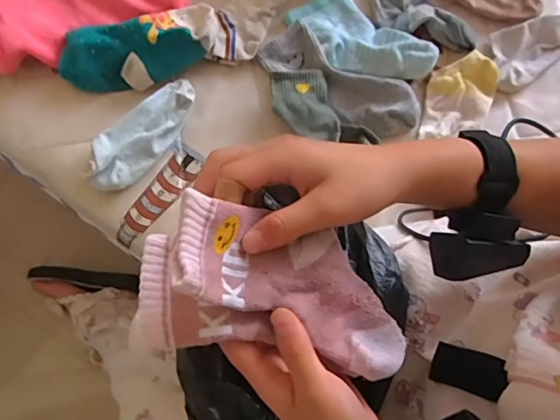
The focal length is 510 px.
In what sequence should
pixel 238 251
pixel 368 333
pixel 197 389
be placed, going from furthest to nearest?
pixel 197 389, pixel 368 333, pixel 238 251

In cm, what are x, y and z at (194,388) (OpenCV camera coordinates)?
(-7.4, 15.4, 43.4)

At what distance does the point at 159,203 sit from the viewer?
61.6 cm

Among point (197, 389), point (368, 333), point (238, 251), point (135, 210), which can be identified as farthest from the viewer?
point (135, 210)

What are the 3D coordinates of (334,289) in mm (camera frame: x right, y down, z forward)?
(34, 50, 317)

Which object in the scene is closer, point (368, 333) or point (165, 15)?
point (368, 333)

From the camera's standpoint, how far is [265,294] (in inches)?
11.76

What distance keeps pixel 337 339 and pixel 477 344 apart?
14.6 cm

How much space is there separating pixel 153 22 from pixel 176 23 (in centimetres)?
2.8

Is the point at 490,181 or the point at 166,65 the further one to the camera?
the point at 166,65

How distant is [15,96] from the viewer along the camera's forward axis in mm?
650

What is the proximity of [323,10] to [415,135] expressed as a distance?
0.206 m

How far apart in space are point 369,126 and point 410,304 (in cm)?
26.0

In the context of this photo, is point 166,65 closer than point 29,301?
Yes

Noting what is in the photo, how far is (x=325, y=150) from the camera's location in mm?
308

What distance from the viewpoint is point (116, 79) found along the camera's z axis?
0.642 m

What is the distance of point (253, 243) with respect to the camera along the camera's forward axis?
11.72 inches

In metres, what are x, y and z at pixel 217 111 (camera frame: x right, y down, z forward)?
(-0.080, -0.126, 0.647)

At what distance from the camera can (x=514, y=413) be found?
12.04 inches

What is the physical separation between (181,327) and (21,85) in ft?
1.668

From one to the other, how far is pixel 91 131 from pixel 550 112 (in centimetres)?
57.5

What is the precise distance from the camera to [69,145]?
63.0 cm

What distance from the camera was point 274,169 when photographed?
11.81 inches
